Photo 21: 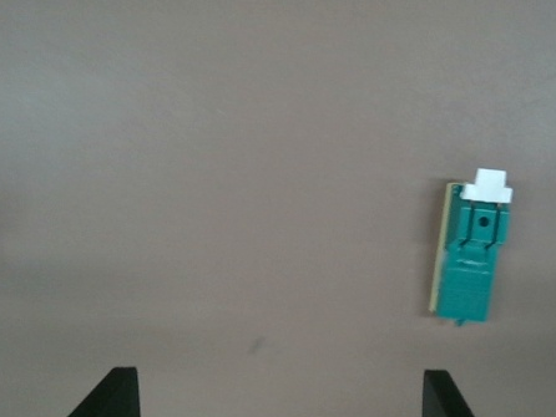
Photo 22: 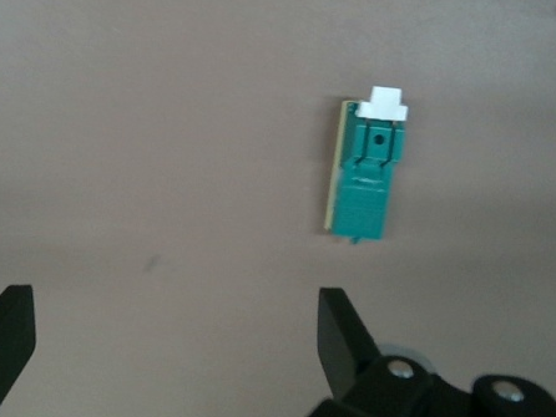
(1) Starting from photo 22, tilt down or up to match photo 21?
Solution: up
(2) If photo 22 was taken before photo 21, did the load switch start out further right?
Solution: no
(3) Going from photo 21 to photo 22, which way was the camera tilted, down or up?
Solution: down
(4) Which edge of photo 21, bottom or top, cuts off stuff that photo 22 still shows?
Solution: bottom
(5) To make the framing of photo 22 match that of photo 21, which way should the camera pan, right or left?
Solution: left
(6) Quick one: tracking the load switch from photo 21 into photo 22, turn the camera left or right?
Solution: left
